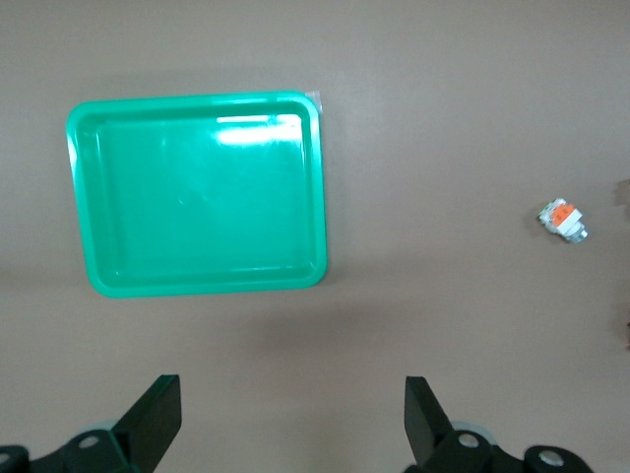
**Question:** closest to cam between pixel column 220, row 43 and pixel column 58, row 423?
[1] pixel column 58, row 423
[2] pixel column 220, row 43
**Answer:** 2

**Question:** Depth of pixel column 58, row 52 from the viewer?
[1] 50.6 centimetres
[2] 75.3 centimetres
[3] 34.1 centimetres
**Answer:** 1

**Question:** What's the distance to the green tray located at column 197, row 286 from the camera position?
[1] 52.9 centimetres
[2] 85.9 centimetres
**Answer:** 1

